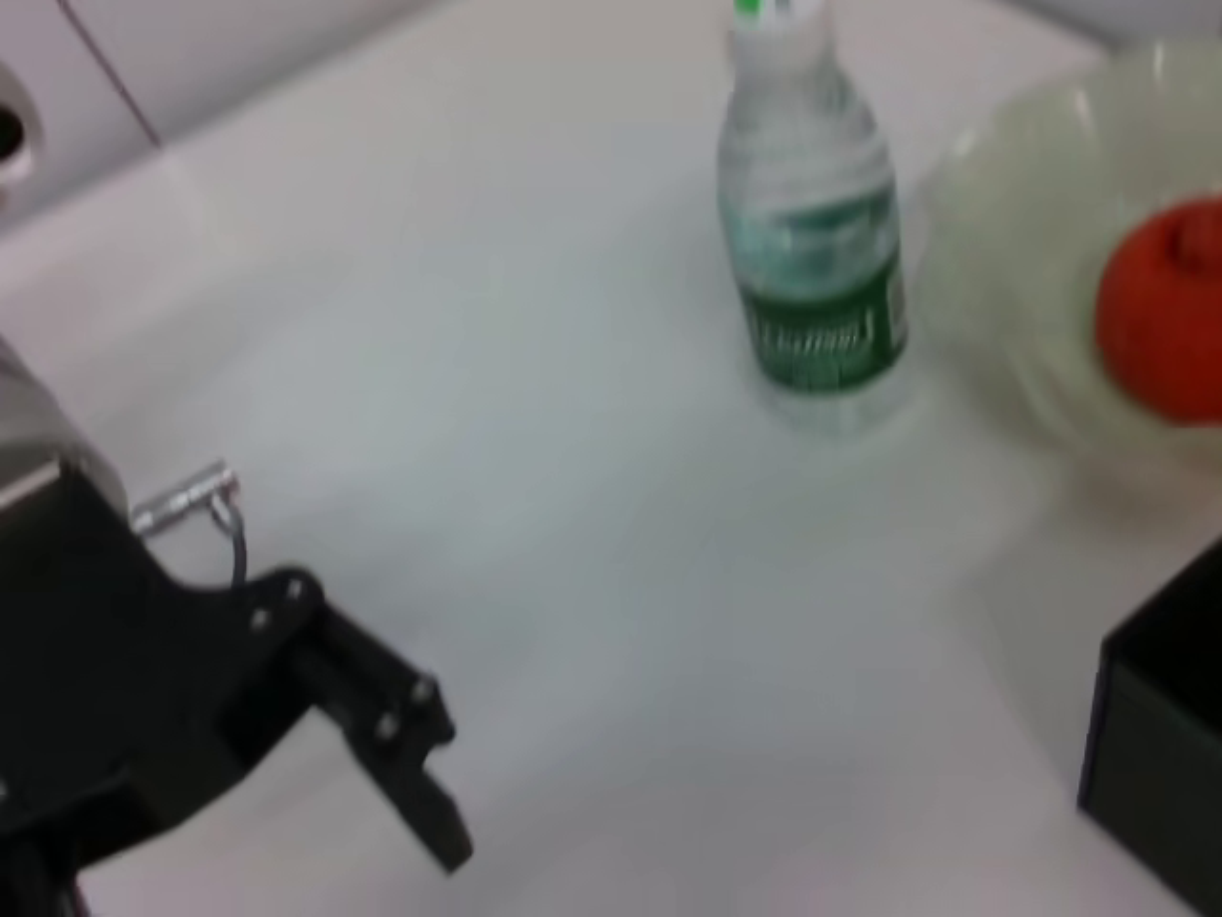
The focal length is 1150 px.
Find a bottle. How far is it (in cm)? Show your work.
Position in the image: (814, 247)
Edge pixels: (721, 225), (898, 205)
Size in pixels = sqrt((898 - 721)^2 + (225 - 205)^2) = 178 px
Real size: about 5.9 cm
Depth = focal length * real size / size in pixels = 1150 * 5.9 / 178 = 38.1 cm
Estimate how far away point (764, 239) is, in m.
0.389
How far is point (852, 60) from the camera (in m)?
0.612
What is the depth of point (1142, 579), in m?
0.388
